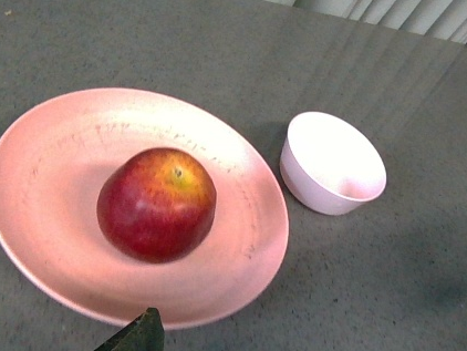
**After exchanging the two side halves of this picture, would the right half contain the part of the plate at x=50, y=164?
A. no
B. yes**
B.

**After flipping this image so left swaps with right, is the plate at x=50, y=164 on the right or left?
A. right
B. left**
A.

